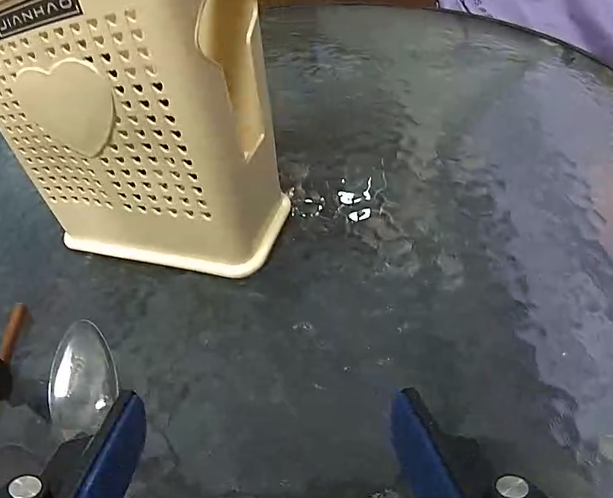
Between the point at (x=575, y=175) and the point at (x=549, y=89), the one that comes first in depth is the point at (x=575, y=175).
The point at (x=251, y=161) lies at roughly 19.9 cm from the camera.
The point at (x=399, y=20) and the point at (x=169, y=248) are 41.2 cm apart.
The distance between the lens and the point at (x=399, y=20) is 48.3 cm.
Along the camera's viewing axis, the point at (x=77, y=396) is 16.1 cm out.
